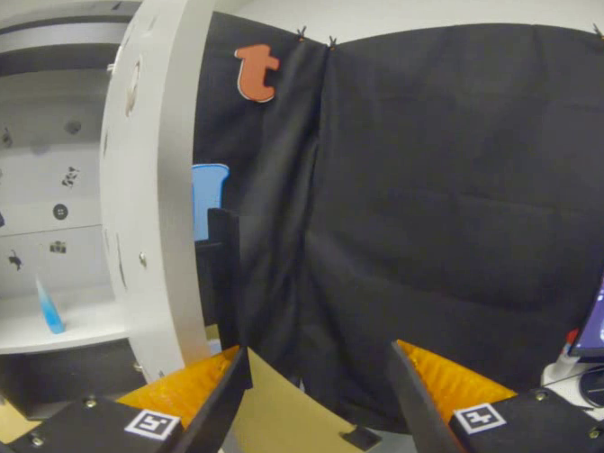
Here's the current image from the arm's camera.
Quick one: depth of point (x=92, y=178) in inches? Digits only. 22.3
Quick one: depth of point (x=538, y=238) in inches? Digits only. 22.7
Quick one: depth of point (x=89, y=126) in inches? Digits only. 21.0
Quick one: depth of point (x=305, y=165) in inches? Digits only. 42.3
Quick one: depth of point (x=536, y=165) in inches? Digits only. 22.0
